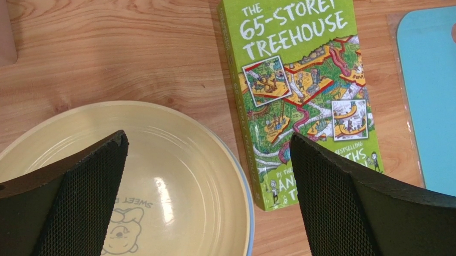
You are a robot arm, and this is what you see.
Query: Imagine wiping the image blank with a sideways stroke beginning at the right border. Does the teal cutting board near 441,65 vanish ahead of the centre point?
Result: Yes.
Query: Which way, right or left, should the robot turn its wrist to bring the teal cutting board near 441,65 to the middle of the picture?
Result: Right.
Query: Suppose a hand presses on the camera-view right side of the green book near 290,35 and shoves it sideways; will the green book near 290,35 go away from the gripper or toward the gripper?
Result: Toward the gripper.
